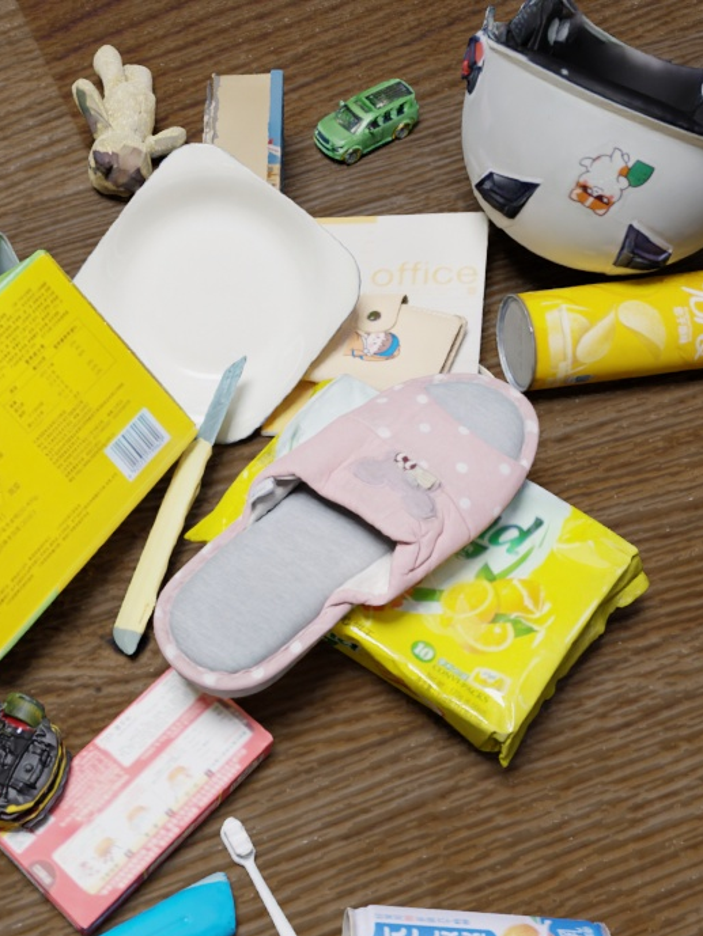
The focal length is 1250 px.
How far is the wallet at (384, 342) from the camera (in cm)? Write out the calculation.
Edge pixels: (303, 377), (463, 319)
Actual span ≈ 11.8 cm
Span in pixels = √((463 - 303)² + (377 - 319)²) = 170 px
Depth = focal length × actual span / span in pixels = 1250 × 11.8 / 170 = 86.8 cm
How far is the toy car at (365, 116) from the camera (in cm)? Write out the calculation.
Edge pixels: (316, 147), (415, 96)
Actual span ≈ 9.0 cm
Span in pixels = √((415 - 316)² + (147 - 96)²) = 111 px
Depth = focal length × actual span / span in pixels = 1250 × 9.0 / 111 = 101.4 cm
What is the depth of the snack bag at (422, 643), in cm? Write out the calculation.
Edge pixels: (270, 441), (578, 661)
Actual span ≈ 23.2 cm
Span in pixels = √((578 - 270)² + (661 - 441)²) = 379 px
Depth = focal length × actual span / span in pixels = 1250 × 23.2 / 379 = 76.5 cm
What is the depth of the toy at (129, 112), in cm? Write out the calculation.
Edge pixels: (76, 80), (140, 187)
Actual span ≈ 10.0 cm
Span in pixels = √((140 - 76)² + (187 - 80)²) = 125 px
Depth = focal length × actual span / span in pixels = 1250 × 10.0 / 125 = 100.0 cm
